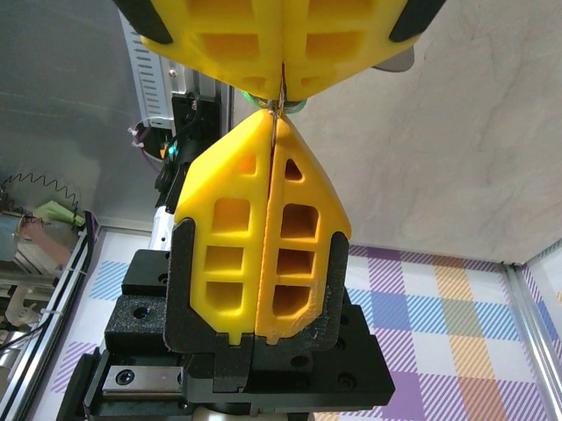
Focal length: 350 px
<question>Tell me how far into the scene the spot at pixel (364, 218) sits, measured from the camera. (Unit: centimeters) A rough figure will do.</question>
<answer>72 cm</answer>
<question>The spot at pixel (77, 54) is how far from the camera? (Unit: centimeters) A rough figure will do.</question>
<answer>45 cm</answer>
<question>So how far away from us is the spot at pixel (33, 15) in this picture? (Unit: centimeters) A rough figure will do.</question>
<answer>41 cm</answer>
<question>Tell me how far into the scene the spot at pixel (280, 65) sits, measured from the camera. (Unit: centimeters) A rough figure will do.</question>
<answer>7 cm</answer>
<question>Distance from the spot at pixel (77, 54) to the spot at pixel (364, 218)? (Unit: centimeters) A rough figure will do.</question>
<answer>56 cm</answer>
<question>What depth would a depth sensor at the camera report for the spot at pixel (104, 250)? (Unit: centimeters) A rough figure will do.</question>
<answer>77 cm</answer>
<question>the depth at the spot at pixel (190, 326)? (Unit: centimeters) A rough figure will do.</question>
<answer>10 cm</answer>
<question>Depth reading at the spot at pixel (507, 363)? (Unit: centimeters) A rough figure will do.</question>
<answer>76 cm</answer>
